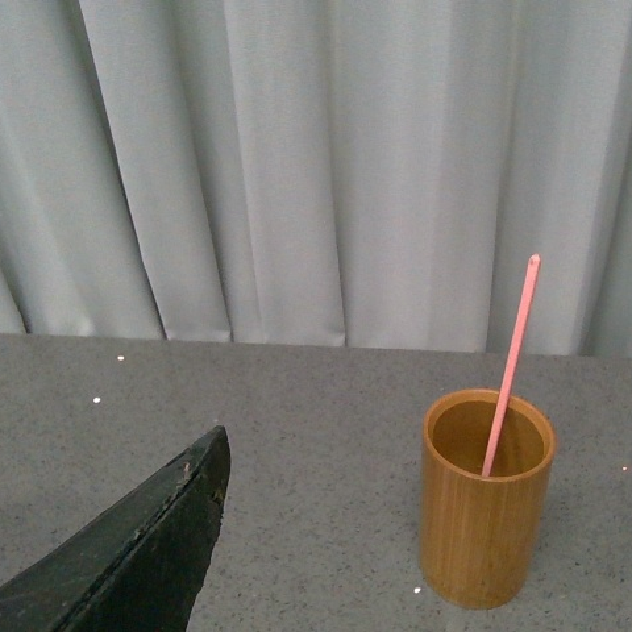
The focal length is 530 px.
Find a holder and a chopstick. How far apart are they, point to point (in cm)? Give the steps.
Holder: at (483, 540), depth ≈ 32.1 cm
Chopstick: at (512, 357), depth ≈ 34.2 cm
Difference in the image plane ≈ 11.3 cm
Depth difference = 34.2 - 32.1 = 2.1 cm
Straight-line distance = √(difference in the image plane² + depth difference²) = √(11.3² + 2.1²) = 11.5 cm
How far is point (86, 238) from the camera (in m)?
0.583
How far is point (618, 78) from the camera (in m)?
0.476
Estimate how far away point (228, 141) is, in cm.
54.1
